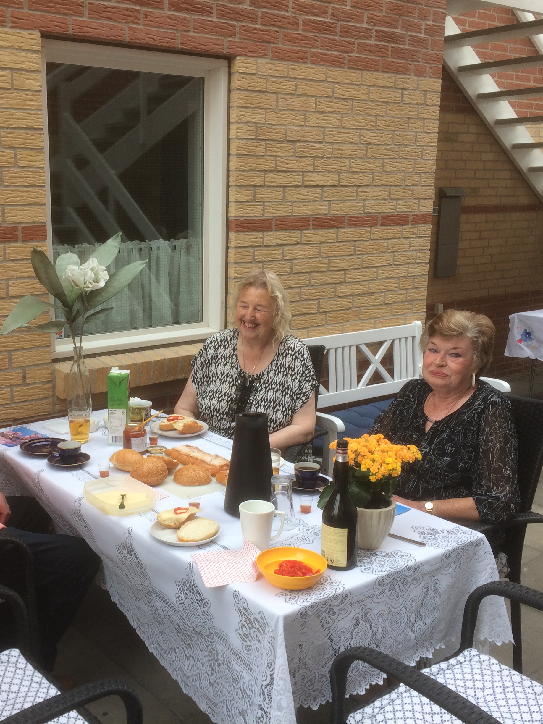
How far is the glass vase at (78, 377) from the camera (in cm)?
300.1
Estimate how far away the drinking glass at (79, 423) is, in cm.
278.8
